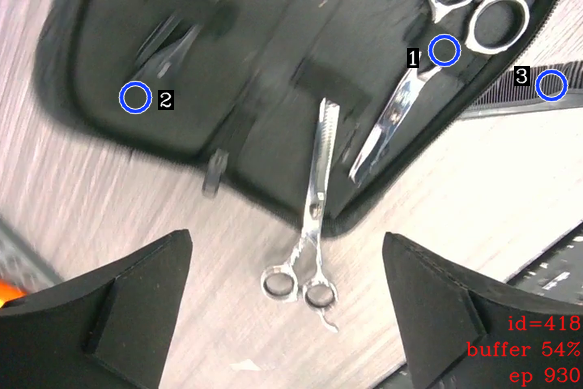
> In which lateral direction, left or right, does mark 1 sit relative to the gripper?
Right.
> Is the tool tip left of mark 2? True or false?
False.
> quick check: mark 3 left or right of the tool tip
Right.
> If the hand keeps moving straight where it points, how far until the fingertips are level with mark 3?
Around 8.6cm.
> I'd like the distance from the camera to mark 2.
Around 16.7cm.
